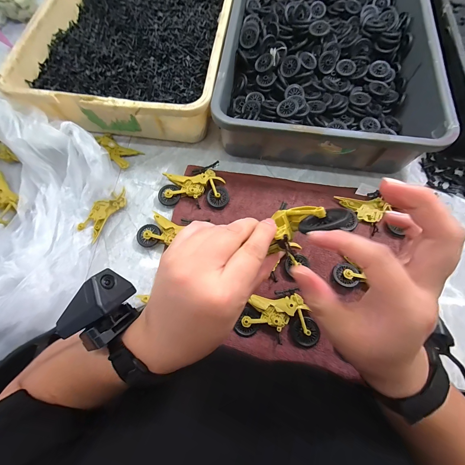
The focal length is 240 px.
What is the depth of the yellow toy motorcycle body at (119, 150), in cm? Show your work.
Opposite edges: (95, 136), (143, 154)
True span ≈ 9.7 cm
Span in the image = √((143 − 95)² + (154 − 136)²) = 51 px
Distance = focal length × true span / span in the image = 240 × 9.7 / 51 = 45.6 cm
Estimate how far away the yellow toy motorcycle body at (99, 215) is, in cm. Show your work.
Opposite edges: (124, 189), (92, 243)
True span ≈ 10.5 cm
Span in the image = √((124 − 92)² + (243 − 189)²) = 63 px
Distance = focal length × true span / span in the image = 240 × 10.5 / 63 = 40.0 cm
